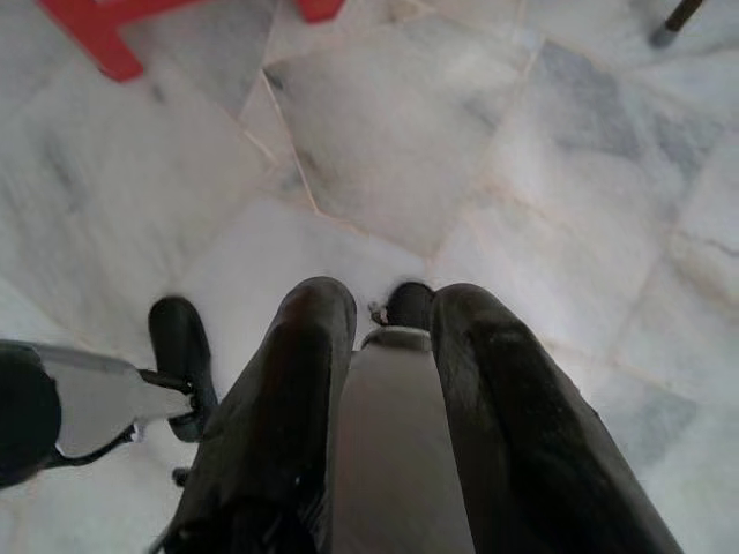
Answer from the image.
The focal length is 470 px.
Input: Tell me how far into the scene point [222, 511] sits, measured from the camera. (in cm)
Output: Estimated at 6.1 cm.
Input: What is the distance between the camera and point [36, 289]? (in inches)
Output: That's 25.6 in.
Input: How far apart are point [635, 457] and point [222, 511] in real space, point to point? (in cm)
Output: Straight line: 73.9 cm.
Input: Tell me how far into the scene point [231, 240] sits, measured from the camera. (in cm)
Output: I'd estimate 64.2 cm.
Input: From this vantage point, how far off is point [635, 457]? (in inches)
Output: The depth is 25.3 in.
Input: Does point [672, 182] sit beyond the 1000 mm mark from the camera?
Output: no
